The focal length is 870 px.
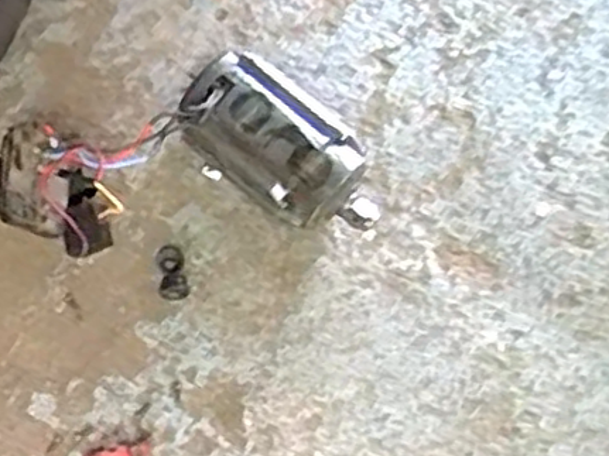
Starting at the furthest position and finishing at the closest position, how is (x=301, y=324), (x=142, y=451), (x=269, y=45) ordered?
(x=269, y=45)
(x=301, y=324)
(x=142, y=451)

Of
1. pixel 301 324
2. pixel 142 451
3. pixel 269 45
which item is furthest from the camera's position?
pixel 269 45

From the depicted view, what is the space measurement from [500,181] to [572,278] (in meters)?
0.079

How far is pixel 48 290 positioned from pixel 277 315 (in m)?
0.144

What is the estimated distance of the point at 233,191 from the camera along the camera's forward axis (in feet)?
1.883

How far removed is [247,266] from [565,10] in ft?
1.022

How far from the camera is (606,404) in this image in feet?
1.871

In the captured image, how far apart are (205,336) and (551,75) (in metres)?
0.312

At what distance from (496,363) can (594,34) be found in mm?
262

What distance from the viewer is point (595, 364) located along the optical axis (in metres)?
0.579

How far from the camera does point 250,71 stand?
1.780 feet

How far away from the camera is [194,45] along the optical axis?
614 millimetres

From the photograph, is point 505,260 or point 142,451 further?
point 505,260

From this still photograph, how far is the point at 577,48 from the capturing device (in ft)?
2.184

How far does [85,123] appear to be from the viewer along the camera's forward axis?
579 mm

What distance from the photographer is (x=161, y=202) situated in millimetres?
566

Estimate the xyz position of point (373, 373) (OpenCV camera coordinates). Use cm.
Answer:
(4.2, 9.0, 54.9)

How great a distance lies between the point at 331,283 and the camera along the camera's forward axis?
1.858ft

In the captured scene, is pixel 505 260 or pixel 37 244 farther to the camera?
pixel 505 260

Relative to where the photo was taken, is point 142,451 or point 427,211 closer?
point 142,451

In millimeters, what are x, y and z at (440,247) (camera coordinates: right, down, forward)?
(87, 13, 592)

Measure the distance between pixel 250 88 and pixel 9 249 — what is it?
7.10 inches

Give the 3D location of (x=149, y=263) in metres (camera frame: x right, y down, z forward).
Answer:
(-0.098, 0.022, 0.545)
